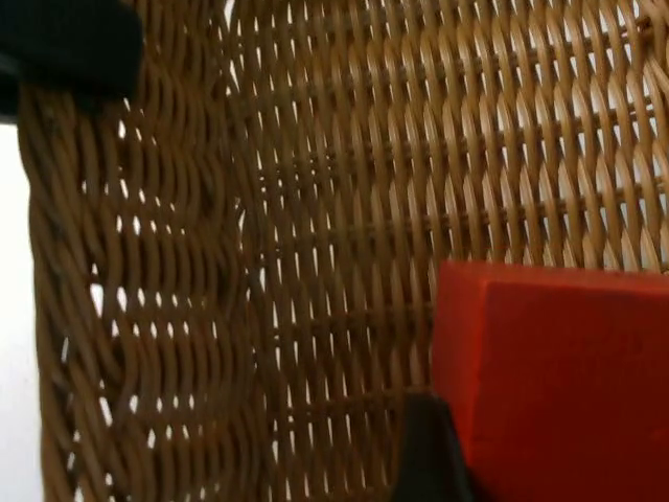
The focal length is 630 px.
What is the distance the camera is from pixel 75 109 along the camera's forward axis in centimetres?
15.3

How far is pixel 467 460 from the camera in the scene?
96 millimetres

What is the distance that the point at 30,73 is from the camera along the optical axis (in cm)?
14.3

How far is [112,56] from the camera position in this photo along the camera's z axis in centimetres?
15.3

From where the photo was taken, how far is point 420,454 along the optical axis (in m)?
0.094

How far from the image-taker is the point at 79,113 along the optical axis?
0.507 ft

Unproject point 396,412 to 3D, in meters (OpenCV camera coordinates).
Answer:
(0.021, 0.048, 0.216)

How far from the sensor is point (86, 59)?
0.482 ft

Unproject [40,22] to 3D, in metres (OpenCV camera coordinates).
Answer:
(-0.062, -0.053, 0.137)

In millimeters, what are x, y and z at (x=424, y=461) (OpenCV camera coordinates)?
(13, 28, 93)

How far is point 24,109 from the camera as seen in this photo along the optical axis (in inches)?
5.73

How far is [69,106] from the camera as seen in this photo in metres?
0.151
